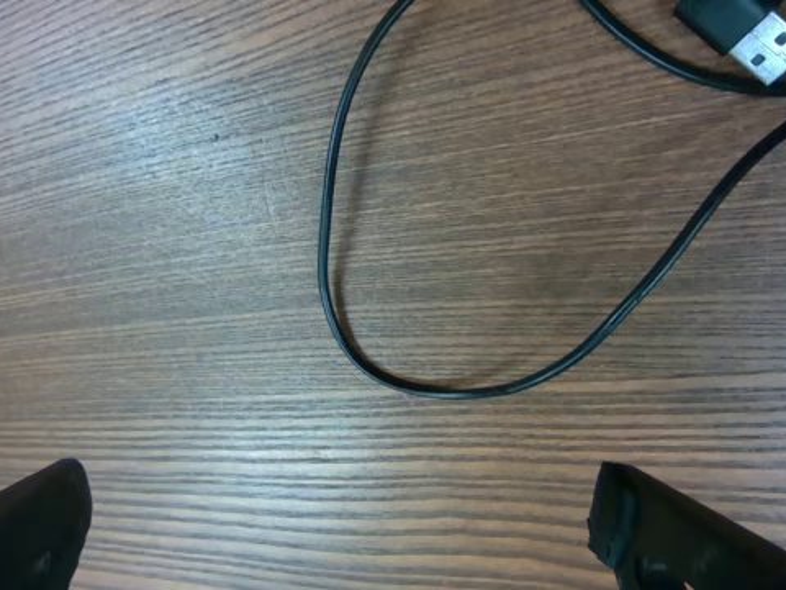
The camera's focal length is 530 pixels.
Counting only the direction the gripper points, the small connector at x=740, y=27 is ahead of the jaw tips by 6.6 cm.
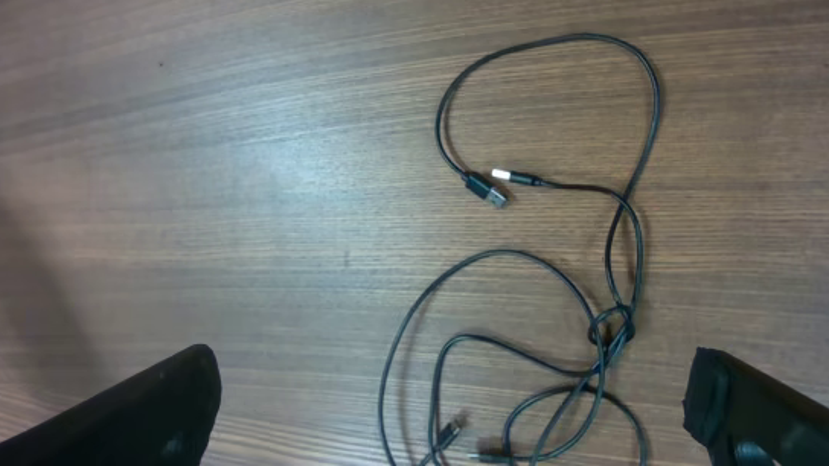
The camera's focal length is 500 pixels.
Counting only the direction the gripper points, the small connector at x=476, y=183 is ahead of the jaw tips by 23.8 cm.
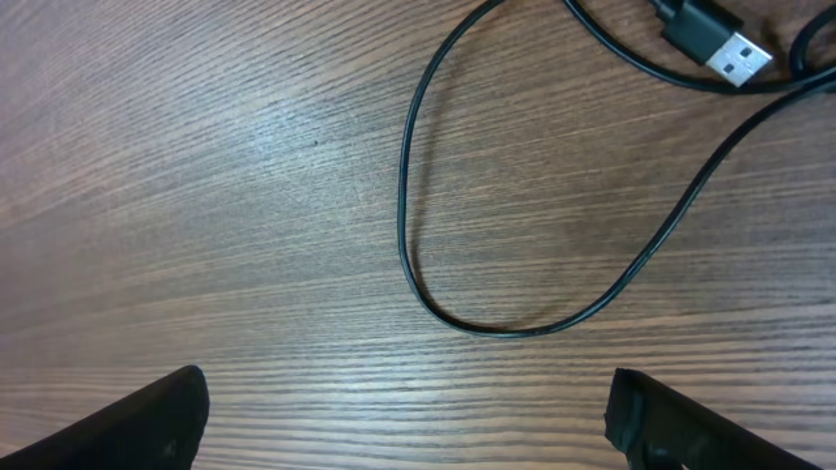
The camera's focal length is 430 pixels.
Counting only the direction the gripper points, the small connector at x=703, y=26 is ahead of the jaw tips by 6.8 cm.
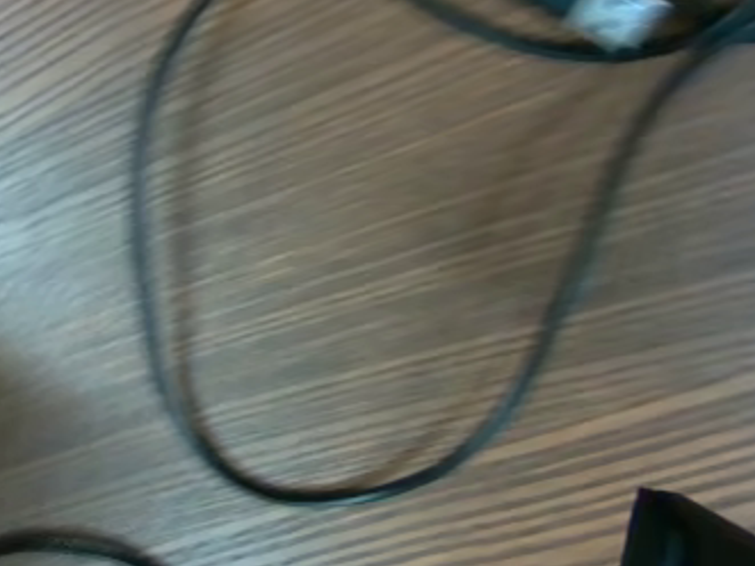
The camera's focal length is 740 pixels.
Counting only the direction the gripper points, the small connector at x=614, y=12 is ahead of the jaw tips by 8.1 cm.
